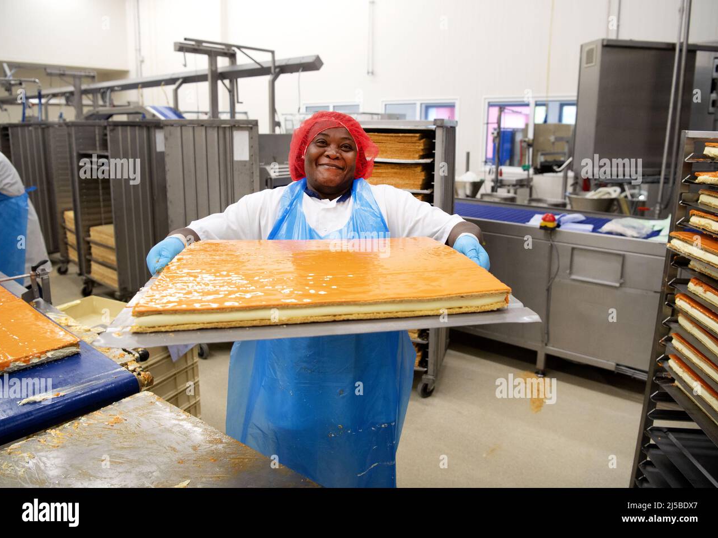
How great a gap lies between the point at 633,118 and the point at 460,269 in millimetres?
3414

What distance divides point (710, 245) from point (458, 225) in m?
0.70

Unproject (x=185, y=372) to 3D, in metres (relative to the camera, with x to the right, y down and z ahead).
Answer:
(-0.79, 0.47, 2.46)

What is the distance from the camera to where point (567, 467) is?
8.23 ft

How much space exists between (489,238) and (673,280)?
6.02 ft

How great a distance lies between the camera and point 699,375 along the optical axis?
5.14 ft

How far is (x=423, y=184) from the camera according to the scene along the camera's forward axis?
305cm

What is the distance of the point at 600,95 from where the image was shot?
3.88m

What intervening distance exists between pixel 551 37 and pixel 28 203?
5616 mm

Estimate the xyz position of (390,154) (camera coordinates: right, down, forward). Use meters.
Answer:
(0.18, -0.65, 3.02)

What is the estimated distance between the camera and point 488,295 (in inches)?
44.0

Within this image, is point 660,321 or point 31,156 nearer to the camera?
point 660,321

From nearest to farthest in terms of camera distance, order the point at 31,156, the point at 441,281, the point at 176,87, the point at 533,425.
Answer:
the point at 441,281
the point at 533,425
the point at 176,87
the point at 31,156

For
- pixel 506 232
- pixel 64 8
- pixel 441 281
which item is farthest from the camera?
pixel 64 8

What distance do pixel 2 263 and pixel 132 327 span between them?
132 inches

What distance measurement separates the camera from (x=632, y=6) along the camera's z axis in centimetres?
563

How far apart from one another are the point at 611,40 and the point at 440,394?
2.76 meters

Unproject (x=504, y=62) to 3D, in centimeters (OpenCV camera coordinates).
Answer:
(180, -257, 665)

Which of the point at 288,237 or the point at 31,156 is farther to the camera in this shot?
the point at 31,156

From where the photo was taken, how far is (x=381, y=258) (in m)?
1.35

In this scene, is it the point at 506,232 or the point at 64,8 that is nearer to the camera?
the point at 506,232

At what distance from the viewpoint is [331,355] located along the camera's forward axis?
152 centimetres

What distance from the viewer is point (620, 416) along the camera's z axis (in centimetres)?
300
